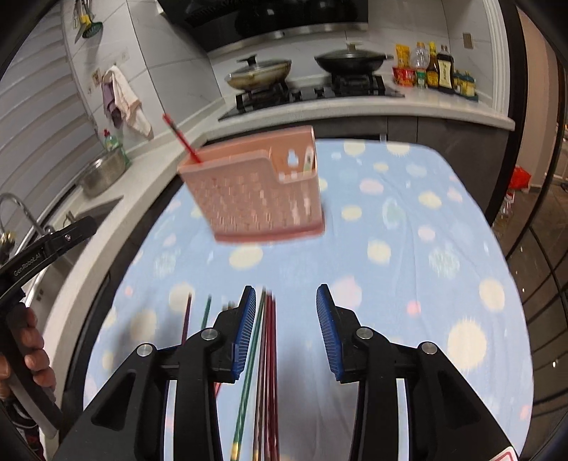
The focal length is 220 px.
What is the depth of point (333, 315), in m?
0.089
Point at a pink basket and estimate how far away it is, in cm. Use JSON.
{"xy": [251, 194], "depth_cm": 28.0}
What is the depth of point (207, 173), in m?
0.261
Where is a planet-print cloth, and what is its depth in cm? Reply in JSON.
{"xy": [407, 251], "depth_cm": 26.9}
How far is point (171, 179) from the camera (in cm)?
57.3
